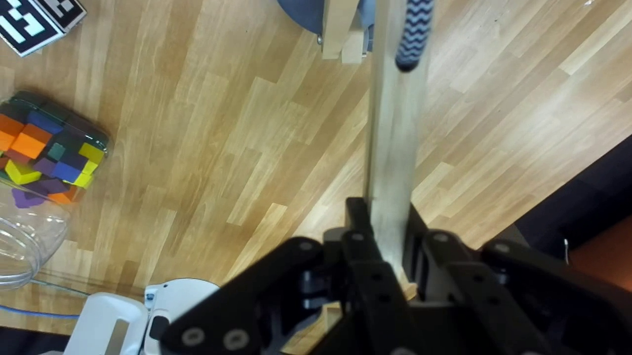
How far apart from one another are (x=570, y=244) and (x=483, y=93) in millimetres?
2087

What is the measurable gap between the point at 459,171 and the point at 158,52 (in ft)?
1.451

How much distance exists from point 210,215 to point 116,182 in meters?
0.142

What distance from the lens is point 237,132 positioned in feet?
1.559

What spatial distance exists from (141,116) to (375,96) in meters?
0.400

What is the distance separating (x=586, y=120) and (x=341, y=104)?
0.348 meters

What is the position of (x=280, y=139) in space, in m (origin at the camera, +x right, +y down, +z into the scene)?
(-0.047, -0.054, 0.487)

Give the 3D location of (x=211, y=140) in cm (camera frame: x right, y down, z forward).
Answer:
(-13.9, -5.2, 48.1)

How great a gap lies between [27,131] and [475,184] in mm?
600

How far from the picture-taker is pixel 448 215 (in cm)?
63.0

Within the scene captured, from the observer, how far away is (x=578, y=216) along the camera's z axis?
1897 mm

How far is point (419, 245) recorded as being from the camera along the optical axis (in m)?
0.138

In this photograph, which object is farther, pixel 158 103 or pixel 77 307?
pixel 77 307

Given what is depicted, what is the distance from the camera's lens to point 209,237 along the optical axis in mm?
622

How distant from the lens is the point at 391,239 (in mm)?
152

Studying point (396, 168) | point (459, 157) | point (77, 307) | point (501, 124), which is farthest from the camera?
point (77, 307)

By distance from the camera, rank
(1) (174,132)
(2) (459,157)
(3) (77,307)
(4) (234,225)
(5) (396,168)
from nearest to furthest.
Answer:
(5) (396,168)
(1) (174,132)
(2) (459,157)
(4) (234,225)
(3) (77,307)

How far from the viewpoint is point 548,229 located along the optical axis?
77.23 inches

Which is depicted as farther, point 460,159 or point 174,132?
point 460,159

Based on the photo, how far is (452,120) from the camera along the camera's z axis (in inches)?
19.18

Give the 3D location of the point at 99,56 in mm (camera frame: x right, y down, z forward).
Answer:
(-235, -133, 395)

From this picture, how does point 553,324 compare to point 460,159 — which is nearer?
point 553,324

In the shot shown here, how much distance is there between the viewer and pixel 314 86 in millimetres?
435
